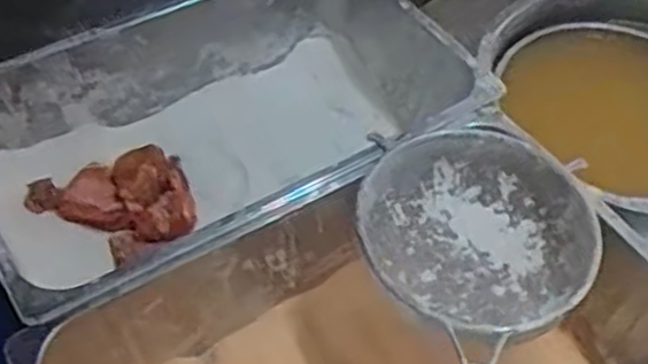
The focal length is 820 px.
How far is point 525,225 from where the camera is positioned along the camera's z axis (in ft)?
2.748

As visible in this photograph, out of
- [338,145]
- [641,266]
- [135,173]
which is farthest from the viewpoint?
[338,145]

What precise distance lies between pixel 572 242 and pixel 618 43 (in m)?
0.315

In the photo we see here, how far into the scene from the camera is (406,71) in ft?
3.381

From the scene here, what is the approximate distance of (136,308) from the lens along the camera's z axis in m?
0.728

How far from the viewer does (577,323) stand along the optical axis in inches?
34.56

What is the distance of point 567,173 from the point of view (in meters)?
0.803

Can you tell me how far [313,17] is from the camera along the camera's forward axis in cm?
105.6

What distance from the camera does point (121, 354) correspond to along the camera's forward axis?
0.744 metres

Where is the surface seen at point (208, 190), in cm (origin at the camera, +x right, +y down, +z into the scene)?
(-13.7, 1.0, 98.0)

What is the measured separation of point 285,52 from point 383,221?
348 millimetres

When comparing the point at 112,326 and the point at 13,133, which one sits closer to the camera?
the point at 112,326

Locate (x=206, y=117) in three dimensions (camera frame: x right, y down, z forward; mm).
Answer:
(-145, -79, 1021)

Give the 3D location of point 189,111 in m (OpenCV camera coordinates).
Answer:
(-0.166, -0.086, 1.020)

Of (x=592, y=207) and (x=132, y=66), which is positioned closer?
(x=592, y=207)

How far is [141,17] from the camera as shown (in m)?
0.955

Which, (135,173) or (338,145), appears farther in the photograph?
(338,145)

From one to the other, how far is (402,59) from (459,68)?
0.284 ft

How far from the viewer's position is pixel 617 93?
98.1 cm

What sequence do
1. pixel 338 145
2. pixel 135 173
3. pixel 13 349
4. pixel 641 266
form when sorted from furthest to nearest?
pixel 338 145 > pixel 135 173 > pixel 641 266 > pixel 13 349

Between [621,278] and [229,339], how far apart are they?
393mm

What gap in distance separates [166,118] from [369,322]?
0.373 metres

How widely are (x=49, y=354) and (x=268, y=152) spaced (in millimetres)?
383
